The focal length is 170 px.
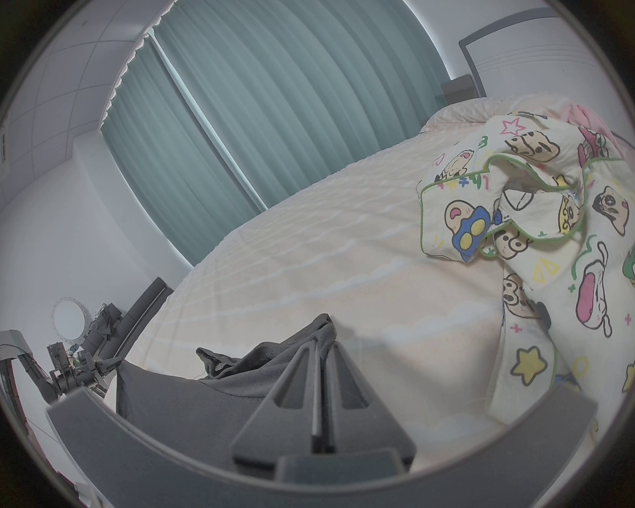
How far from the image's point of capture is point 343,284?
20.7 centimetres

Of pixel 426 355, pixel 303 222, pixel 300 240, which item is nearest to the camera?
pixel 426 355

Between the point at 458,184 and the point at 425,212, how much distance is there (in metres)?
0.040

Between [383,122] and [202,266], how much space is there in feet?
5.178

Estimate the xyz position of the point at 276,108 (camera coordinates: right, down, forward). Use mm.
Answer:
(-305, -1107, 1039)

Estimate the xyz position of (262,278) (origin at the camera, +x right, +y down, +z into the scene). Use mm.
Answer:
(-112, 50, 339)

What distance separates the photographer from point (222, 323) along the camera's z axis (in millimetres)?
282

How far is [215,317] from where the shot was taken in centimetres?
31.5

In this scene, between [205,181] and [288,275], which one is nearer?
[288,275]

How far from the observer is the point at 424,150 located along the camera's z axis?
446mm

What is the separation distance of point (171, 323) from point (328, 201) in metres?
0.671

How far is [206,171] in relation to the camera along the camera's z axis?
1338 millimetres

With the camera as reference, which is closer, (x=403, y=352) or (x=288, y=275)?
(x=403, y=352)

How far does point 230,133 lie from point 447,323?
1710 millimetres

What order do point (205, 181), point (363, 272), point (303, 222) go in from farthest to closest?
point (205, 181), point (303, 222), point (363, 272)

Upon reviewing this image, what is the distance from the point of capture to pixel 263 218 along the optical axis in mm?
947

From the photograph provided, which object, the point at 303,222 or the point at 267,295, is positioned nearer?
the point at 267,295

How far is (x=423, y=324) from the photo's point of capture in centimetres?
11.9

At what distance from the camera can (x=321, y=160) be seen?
1.249 m

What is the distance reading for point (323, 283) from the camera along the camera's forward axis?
22.8 centimetres

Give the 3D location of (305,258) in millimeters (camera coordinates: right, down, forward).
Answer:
(-21, 8, 308)

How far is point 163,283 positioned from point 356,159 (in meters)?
2.526

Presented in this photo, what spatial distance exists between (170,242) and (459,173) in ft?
9.017
